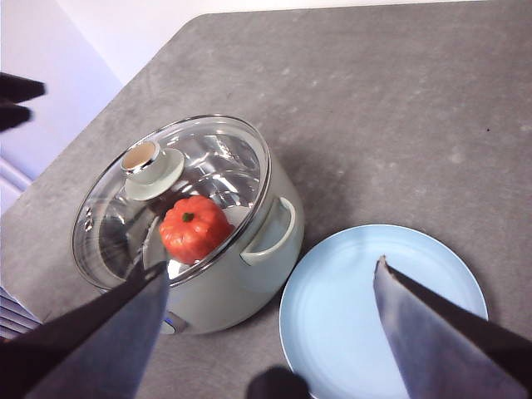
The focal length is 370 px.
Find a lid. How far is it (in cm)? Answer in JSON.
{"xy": [213, 157], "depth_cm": 49.9}
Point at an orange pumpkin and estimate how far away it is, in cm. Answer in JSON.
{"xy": [194, 226], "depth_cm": 40.9}
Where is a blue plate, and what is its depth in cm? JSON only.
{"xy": [333, 338], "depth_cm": 8.1}
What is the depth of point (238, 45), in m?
0.84
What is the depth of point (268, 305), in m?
0.45
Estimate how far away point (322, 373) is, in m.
0.08
